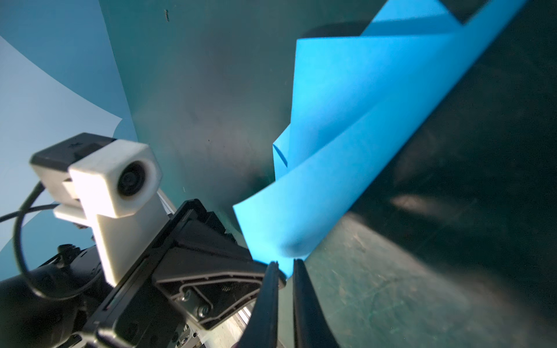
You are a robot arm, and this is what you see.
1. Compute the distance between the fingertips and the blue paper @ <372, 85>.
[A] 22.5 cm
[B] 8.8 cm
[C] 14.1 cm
B
